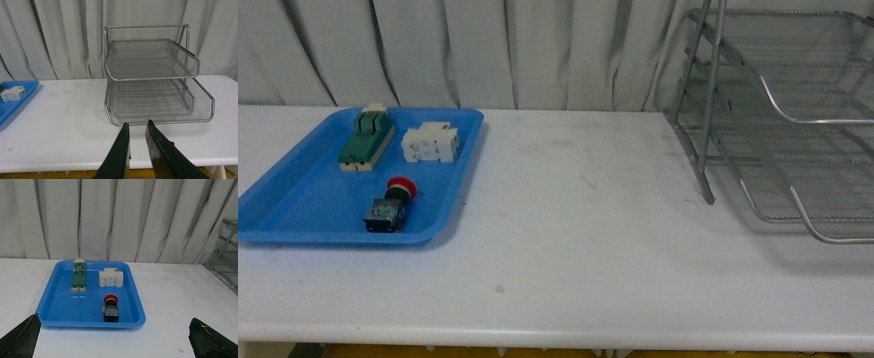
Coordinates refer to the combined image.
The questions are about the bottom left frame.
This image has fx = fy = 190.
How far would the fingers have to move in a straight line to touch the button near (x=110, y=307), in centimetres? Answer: Roughly 35.8 centimetres.
